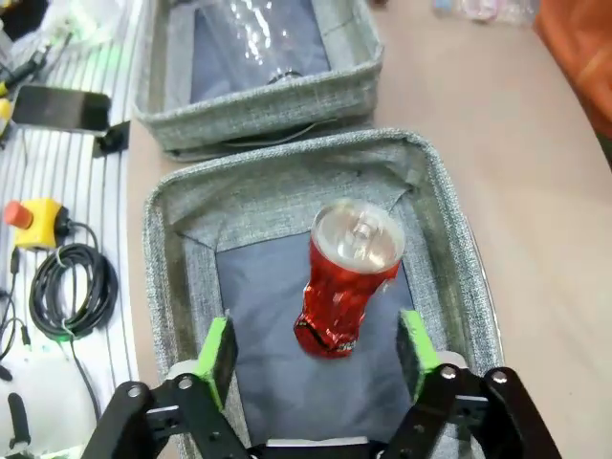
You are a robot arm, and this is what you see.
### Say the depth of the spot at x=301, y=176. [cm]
29.1

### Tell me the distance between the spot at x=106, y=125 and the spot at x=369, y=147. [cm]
41.9

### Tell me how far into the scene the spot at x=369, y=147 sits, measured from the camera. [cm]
25.6

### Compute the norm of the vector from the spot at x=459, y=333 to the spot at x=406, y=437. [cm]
19.2

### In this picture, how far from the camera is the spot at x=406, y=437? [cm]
7.5

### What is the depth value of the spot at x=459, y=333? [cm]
24.2

